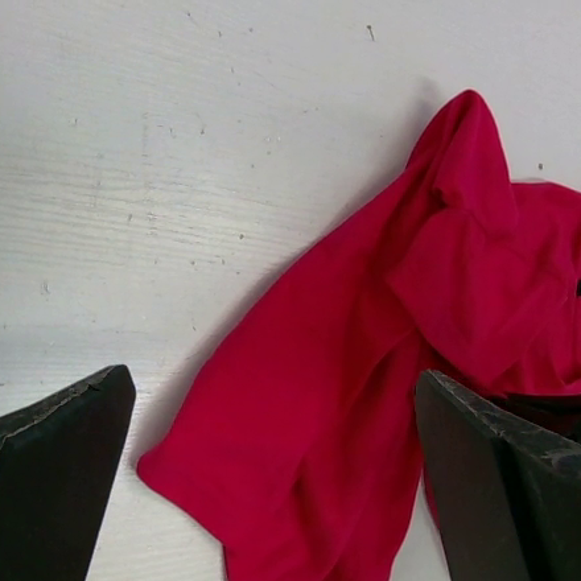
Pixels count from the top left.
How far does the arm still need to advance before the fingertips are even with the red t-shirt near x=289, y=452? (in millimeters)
Looks like 61 mm.
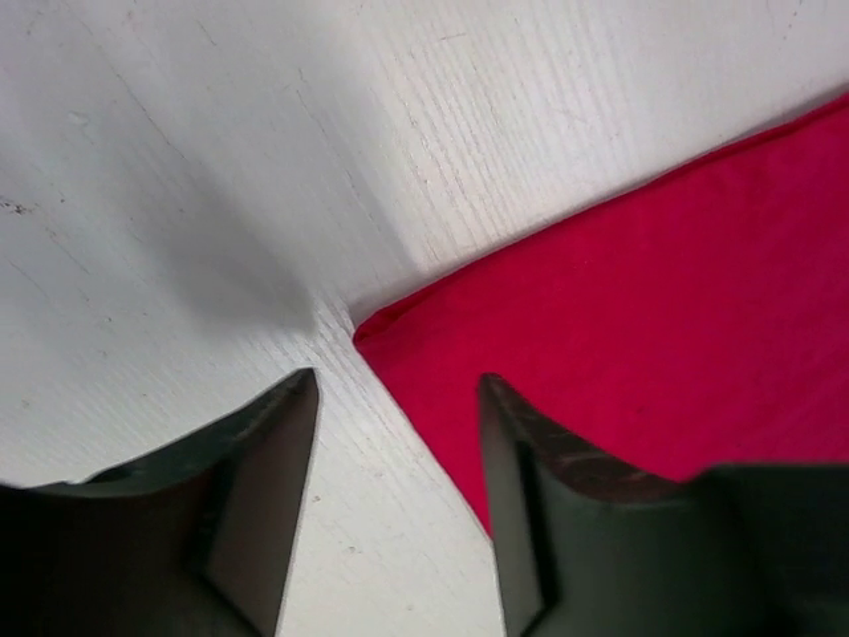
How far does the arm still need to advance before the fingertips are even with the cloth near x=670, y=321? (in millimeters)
Looks like 41 mm.
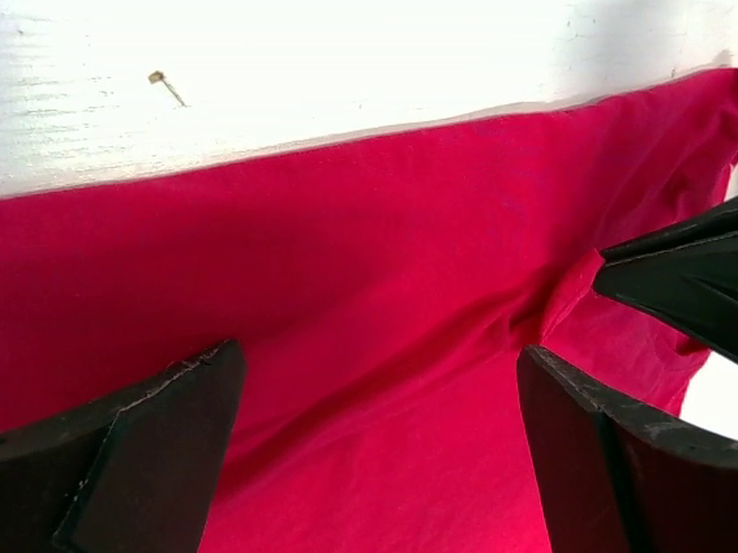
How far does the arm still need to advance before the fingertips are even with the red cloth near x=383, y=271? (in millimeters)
Looks like 39 mm.
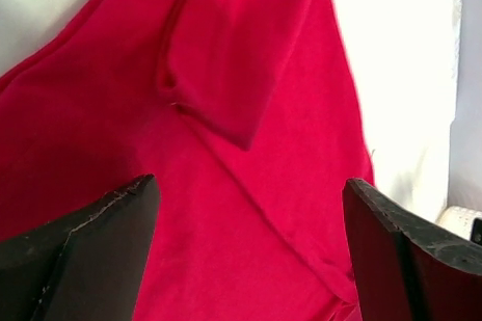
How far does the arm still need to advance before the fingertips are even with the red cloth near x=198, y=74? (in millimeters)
Looks like 36 mm.
